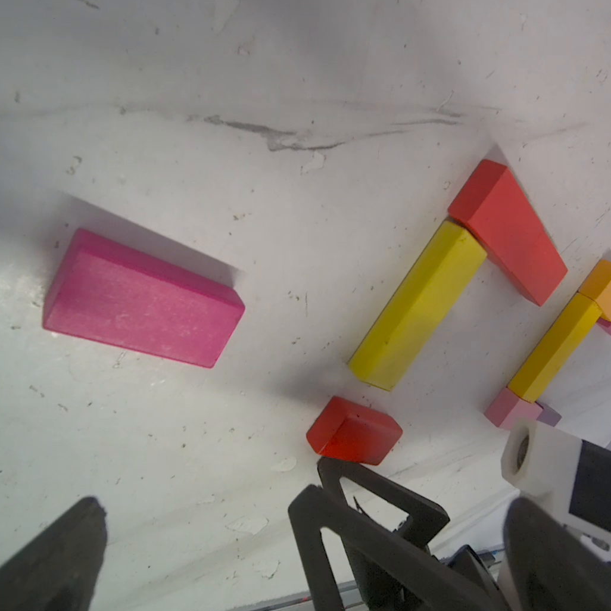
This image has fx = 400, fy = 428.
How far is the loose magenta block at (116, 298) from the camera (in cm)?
13.0
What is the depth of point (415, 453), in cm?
31.1
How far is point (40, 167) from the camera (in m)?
0.115
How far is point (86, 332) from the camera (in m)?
0.128
